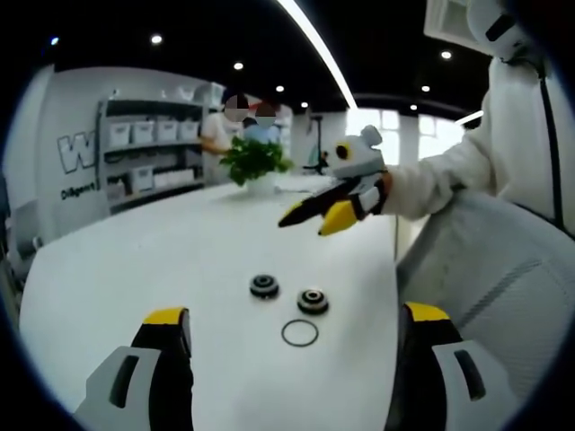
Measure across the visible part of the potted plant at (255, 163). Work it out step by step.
Physical size ≈ 24.6 cm
Edge pixels: (242, 185), (268, 142)
Size in pixels = √((268 − 242)² + (185 − 142)²) = 50 px
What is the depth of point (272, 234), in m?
0.499
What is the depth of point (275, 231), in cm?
52.0
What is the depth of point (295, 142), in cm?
515.1
